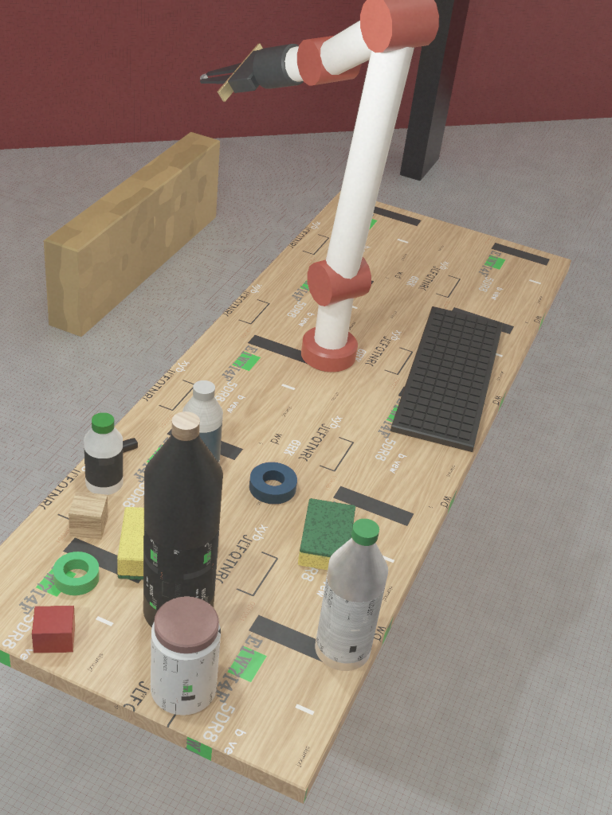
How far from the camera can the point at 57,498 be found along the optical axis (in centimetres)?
147.2

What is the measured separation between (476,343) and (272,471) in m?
0.498

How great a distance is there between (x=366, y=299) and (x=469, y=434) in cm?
40.3

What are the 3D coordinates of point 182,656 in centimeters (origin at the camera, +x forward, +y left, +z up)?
(115.6, 13.3, -26.9)

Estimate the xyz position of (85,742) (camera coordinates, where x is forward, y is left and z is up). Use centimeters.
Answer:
(189.1, 39.0, -59.3)

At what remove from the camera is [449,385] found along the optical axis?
5.690 ft

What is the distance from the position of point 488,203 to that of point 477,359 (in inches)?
76.78

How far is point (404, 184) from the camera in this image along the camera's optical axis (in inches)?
144.62

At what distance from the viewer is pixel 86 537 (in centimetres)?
142.1

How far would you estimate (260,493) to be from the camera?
150.0 cm

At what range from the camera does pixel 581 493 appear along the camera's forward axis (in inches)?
99.73

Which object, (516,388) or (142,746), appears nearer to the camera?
(142,746)

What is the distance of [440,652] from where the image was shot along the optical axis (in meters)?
2.126

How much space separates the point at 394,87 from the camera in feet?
4.708

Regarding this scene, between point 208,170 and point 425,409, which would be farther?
point 208,170

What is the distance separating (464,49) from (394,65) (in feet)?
8.755

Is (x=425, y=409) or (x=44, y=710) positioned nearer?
(x=425, y=409)
